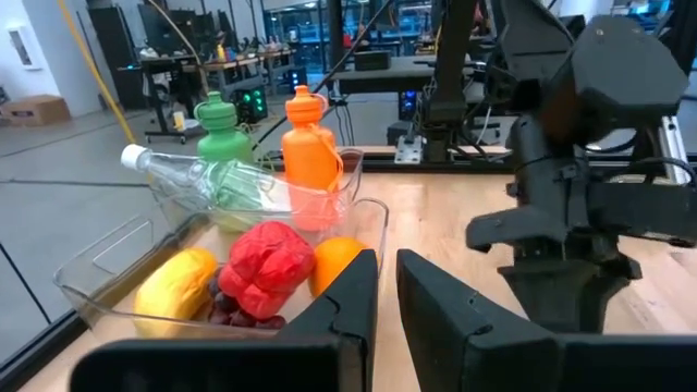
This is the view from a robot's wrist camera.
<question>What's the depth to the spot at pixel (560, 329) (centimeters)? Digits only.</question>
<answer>23.7</answer>
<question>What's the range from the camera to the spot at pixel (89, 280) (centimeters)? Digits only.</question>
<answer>30.8</answer>
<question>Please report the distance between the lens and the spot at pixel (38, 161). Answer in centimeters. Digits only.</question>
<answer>402.2</answer>
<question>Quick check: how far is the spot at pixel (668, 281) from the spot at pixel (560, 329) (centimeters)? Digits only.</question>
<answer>25.1</answer>
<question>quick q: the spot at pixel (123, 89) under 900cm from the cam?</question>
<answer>Yes.</answer>
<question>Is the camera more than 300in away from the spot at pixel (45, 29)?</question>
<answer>No.</answer>
